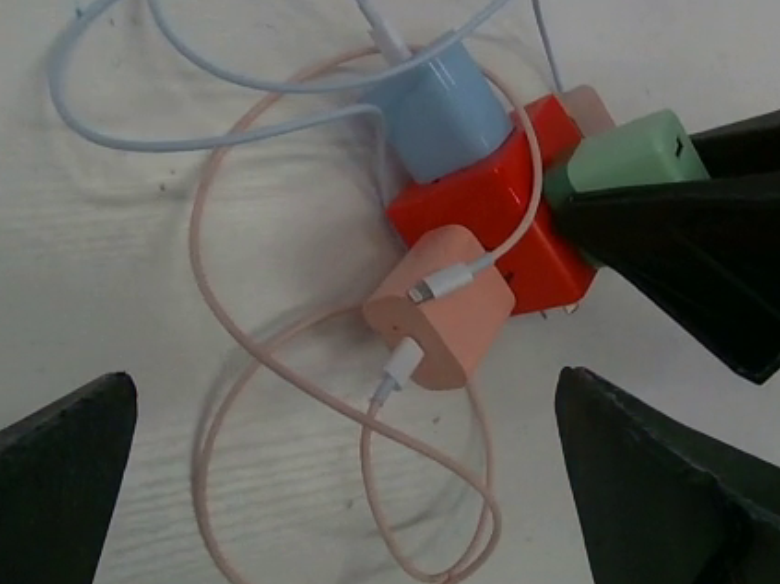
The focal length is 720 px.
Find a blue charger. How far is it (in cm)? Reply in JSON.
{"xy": [445, 116], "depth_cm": 24.8}
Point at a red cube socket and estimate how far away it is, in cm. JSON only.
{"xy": [482, 198], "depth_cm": 24.4}
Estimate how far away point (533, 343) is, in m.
0.332
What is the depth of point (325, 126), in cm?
28.4
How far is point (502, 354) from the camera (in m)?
0.322
